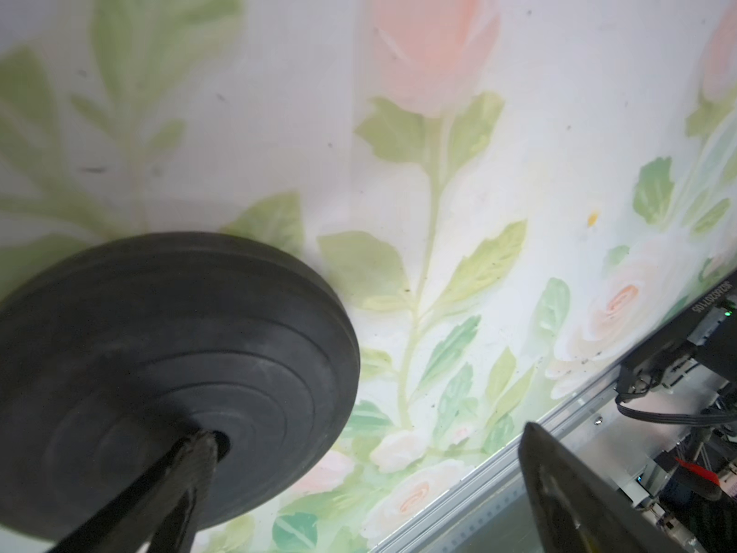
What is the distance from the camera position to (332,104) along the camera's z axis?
8.6cm

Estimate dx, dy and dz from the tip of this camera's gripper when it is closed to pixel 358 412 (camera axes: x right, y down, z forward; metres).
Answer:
(-0.006, 0.016, 0.061)

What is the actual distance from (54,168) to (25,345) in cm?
4.0

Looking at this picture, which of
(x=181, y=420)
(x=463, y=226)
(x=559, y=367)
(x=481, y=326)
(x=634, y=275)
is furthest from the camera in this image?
(x=559, y=367)

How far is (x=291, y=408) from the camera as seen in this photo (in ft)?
0.368

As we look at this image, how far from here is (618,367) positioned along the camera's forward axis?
0.929 feet

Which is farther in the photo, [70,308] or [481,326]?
[481,326]

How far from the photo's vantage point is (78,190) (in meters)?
0.074

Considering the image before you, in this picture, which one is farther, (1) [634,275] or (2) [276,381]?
(1) [634,275]

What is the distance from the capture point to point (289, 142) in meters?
0.086

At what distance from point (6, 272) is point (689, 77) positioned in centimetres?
25.8

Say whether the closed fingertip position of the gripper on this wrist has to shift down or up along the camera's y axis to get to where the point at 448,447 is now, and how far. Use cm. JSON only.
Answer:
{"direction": "down", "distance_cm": 6.3}

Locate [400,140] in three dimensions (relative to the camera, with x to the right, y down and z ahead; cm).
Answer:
(1.0, -4.1, 9.9)

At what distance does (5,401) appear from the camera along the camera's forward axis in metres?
0.078

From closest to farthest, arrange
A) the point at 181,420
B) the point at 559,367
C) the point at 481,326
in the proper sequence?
the point at 181,420 → the point at 481,326 → the point at 559,367

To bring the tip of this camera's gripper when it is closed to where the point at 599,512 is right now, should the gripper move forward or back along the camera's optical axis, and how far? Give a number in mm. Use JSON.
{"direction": "back", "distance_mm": 31}

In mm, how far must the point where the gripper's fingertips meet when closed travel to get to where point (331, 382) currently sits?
28

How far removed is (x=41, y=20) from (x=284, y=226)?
2.44 inches

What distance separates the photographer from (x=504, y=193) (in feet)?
0.417

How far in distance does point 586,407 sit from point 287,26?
0.361 meters

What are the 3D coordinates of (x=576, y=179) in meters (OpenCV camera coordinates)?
(0.095, -0.042, 0.140)

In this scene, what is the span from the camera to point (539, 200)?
0.450 ft

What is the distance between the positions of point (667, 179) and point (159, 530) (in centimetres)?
26.0

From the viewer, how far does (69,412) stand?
0.085 m

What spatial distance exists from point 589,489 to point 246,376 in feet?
0.305

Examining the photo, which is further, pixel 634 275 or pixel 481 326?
pixel 634 275

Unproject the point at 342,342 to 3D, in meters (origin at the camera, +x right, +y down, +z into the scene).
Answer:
(-0.009, 0.023, 0.116)
